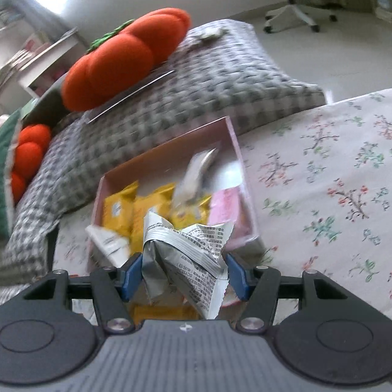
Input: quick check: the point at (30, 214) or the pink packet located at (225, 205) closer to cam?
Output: pink packet located at (225, 205)
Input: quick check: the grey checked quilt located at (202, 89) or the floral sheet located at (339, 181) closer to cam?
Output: floral sheet
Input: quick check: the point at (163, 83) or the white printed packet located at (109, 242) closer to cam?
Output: white printed packet located at (109, 242)
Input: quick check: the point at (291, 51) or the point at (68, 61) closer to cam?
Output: point at (291, 51)
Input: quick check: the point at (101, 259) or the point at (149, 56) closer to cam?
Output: point at (101, 259)
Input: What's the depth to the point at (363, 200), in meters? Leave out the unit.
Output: 0.214
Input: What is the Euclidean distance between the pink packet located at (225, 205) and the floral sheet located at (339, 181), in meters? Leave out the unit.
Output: 0.151
